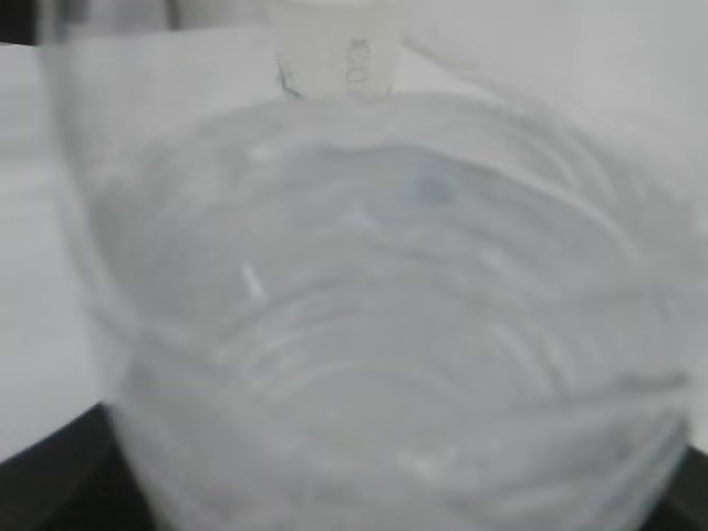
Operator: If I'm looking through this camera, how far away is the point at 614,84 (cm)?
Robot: 40.7 cm
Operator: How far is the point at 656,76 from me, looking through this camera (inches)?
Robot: 14.9 in
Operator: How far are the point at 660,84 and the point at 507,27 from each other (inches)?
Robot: 5.7 in
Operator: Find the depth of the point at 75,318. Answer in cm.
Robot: 26.0 cm
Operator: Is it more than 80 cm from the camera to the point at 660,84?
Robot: nope
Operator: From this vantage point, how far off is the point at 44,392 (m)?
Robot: 0.223 m
